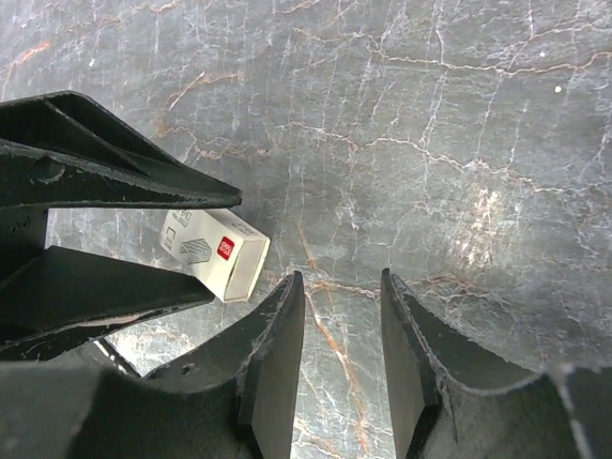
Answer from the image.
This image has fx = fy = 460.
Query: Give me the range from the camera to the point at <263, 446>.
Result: It's roughly 8.1 cm from the lens.
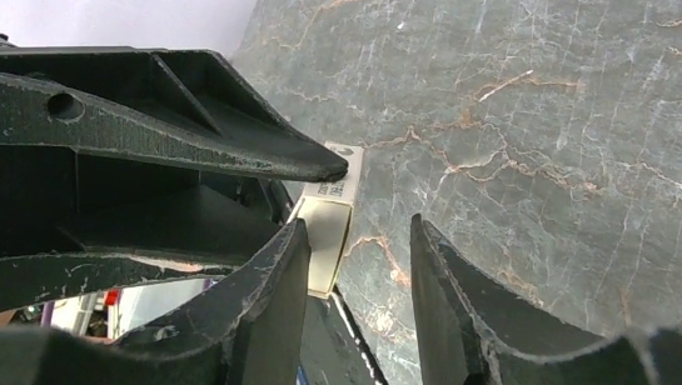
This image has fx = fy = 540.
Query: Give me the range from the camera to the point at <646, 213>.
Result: It's roughly 17.8 cm from the lens.
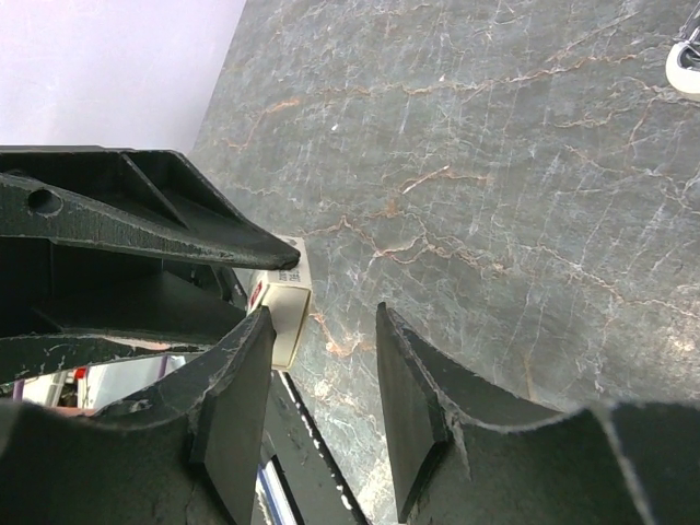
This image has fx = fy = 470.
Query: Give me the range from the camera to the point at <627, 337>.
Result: It's roughly 16.0 cm from the lens.
